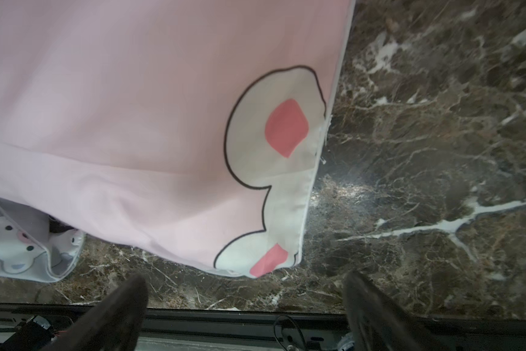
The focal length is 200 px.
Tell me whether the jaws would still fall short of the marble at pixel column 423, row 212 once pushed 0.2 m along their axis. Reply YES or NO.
NO
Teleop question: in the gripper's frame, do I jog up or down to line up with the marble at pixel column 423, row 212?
down
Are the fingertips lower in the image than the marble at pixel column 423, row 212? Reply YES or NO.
YES
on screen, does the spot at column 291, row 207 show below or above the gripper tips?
above
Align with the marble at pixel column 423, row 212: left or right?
right
